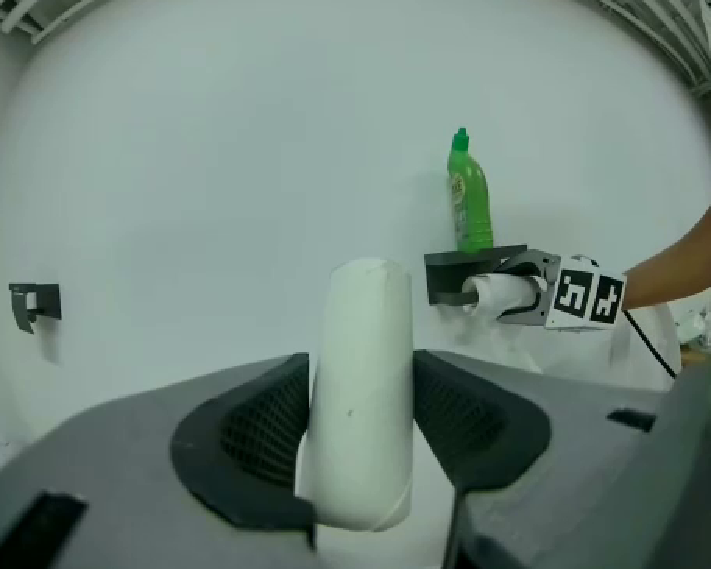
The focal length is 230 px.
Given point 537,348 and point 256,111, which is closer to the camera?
point 256,111

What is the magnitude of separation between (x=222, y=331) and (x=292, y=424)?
0.427m

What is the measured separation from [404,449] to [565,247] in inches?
24.60

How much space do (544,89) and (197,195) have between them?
3.170 feet

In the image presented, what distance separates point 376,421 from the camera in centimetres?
8.2

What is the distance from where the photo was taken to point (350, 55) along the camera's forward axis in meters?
0.398

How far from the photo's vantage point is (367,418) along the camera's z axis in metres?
0.082

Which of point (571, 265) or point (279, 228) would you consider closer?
point (571, 265)

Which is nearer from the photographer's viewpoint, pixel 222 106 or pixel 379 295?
pixel 379 295

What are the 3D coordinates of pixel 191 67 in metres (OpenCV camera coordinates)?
(-0.448, -0.548, 0.379)

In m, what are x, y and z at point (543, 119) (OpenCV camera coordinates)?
(0.511, -0.419, 0.425)

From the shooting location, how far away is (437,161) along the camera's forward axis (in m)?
0.428

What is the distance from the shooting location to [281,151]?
41.4 cm

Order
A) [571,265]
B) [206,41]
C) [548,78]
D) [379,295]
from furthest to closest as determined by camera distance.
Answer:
1. [548,78]
2. [206,41]
3. [571,265]
4. [379,295]

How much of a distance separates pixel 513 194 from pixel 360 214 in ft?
1.154

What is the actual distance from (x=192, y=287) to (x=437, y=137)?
60.4 centimetres

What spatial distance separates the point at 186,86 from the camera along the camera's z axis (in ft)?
1.261

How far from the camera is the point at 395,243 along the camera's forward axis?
43.8 centimetres

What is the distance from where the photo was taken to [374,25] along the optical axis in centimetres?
39.0

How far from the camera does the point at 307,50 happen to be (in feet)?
1.287

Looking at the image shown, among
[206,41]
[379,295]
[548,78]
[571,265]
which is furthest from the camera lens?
[548,78]

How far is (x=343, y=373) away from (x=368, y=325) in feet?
0.067

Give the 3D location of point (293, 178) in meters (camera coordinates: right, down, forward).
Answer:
(-0.123, -0.205, 0.419)
